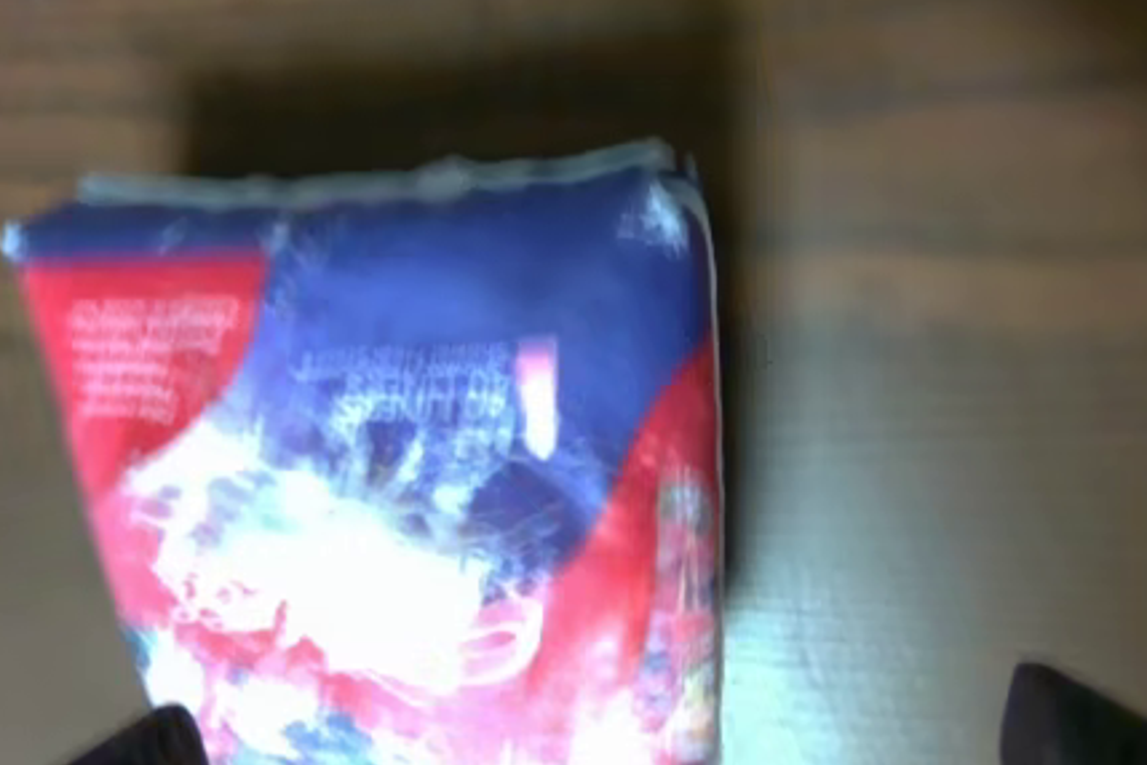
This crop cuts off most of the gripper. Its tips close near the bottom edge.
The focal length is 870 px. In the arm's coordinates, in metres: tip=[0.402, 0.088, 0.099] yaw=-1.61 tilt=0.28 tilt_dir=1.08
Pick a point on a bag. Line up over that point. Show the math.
Bag: pixel (380, 362)
Spot straight below the gripper: (665, 540)
Error right in the picture ≈ -0.050 m
Error up in the picture ≈ 0.029 m
Picture right, in the arm's axes = (cos(yaw), sin(yaw)) = (cos(-1.61), sin(-1.61)) = (-0.039, -0.999)
Picture up, in the arm's axes = (-sin(yaw), cos(yaw)) = (0.999, -0.039)
Move = error right × picture right + error up × picture up = -0.050 × (-0.039, -0.999) + 0.029 × (0.999, -0.039) = (0.031, 0.049) m
Goal = tip + move = (0.402, 0.088) + (0.031, 0.049) = (0.433, 0.137) m
Length of the move = √(0.031² + 0.049²) = 0.058 m
Already lined up (within 0.02 m)? 0.058 ≥ 0.02, so no
